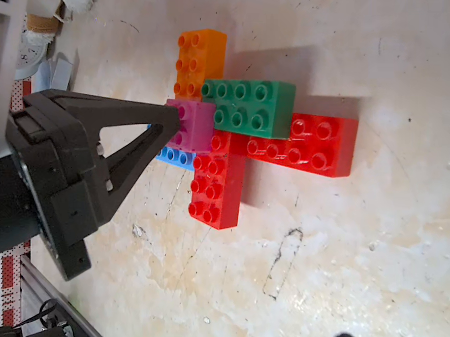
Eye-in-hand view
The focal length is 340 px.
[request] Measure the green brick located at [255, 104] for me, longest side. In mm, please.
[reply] approx. 49 mm
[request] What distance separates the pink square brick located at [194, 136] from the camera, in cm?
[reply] approx. 22.6 cm
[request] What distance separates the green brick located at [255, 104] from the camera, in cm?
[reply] approx. 20.7 cm
